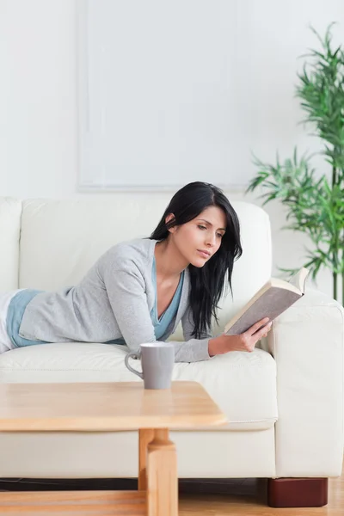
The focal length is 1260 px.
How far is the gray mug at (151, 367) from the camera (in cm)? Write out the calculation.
Edges: (124, 361), (174, 361)
Actual size: about 13.1 cm
Size in the image = 174 - 124 = 50 px
Depth = focal length * actual size / size in the image = 1260 * 13.1 / 50 = 330.1 cm
